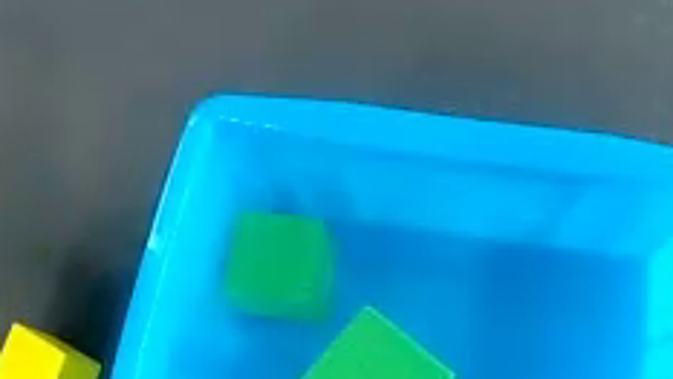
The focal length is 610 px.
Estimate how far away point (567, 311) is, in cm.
21.3
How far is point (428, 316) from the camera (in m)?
0.215
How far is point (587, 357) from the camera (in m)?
0.207
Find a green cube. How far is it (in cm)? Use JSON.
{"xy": [281, 264], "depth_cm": 20.7}
